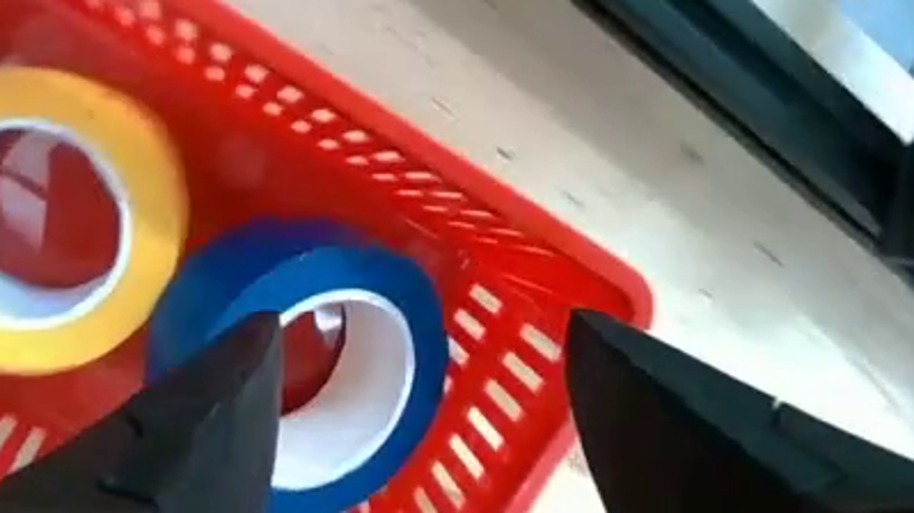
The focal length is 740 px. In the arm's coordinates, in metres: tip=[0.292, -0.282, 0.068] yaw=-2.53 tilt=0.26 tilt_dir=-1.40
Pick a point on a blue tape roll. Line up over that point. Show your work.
Blue tape roll: at (287, 266)
Going straight down, the gripper lands at: (387, 275)
Offset right in the image ≈ -0.020 m
Offset up in the image ≈ 0.002 m
Image right, in the arm's axes = (cos(yaw), sin(yaw)) = (cos(-2.53), sin(-2.53)) = (-0.819, -0.574)
Image up, in the arm's axes = (-sin(yaw), cos(yaw)) = (0.574, -0.819)
Move = offset right × image right + offset up × image up = -0.020 × (-0.819, -0.574) + 0.002 × (0.574, -0.819) = (0.018, 0.010) m
Goal = tip + move = (0.292, -0.282) + (0.018, 0.010) = (0.310, -0.272) m
Distance to move = √(0.018² + 0.010²) = 0.021 m
Already lined up (within 0.02 m)? 0.021 ≥ 0.02, so no
